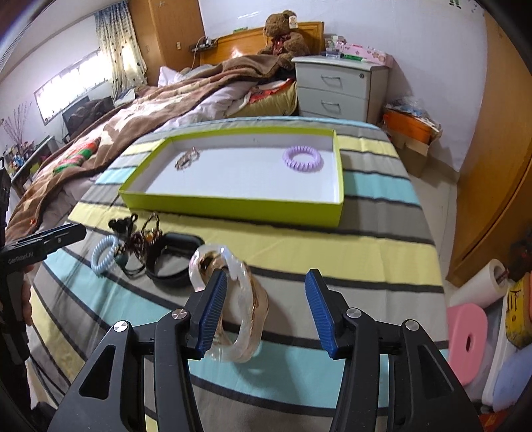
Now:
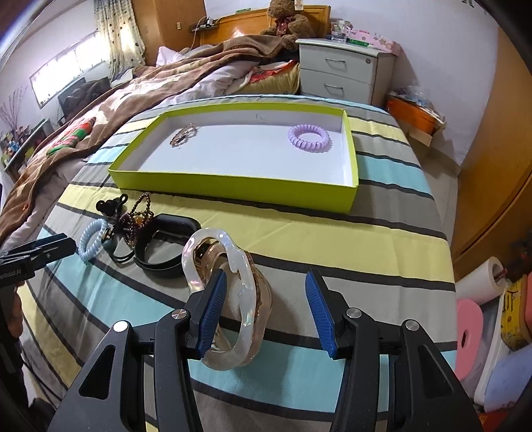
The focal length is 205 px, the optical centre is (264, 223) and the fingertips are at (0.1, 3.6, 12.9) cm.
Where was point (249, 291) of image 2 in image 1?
[247, 293]
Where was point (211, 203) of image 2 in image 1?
[214, 222]
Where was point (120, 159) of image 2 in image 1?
[129, 181]
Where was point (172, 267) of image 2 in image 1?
[179, 278]
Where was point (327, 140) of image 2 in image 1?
[319, 160]
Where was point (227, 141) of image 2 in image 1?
[228, 164]
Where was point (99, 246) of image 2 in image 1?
[111, 260]
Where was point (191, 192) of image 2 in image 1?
[195, 212]
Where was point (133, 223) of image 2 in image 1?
[143, 240]
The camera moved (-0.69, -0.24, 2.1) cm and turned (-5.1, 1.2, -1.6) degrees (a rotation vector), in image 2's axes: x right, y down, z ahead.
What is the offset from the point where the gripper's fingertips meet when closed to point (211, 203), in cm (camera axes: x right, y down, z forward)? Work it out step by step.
Same point in image 1: (214, 222)
Lens distortion: small
Corrected for the turn = (214, 222) rotated by (5.1, -1.2, 1.6) degrees = (209, 202)
Shift in x = 209 - 211 = -2 px, too small to triangulate
Estimated depth ≈ 18.8 cm
Right of the camera = (x - centre x) × depth / focal length = (211 - 264) × 18.8 / 205 = -4.9 cm
Down from the camera = (y - centre y) × depth / focal length = (203 - 223) × 18.8 / 205 = -1.8 cm
From the fingertips = (right, down, depth) - fingertips = (-4.9, -1.8, 18.8) - (0.1, 3.6, 12.9) = (-5.0, -5.4, 5.9) cm
Between the fingers? no
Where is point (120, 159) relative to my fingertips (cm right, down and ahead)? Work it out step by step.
Same point in image 1: (129, 181)
Lens distortion: too large to triangulate
Estimated depth ≈ 21.4 cm
Right of the camera ≈ -19.1 cm
Down from the camera ≈ -8.5 cm
From the fingertips = (right, down, depth) - fingertips = (-19.1, -8.5, 21.4) - (0.1, 3.6, 12.9) = (-19.2, -12.1, 8.5) cm
Between the fingers? no
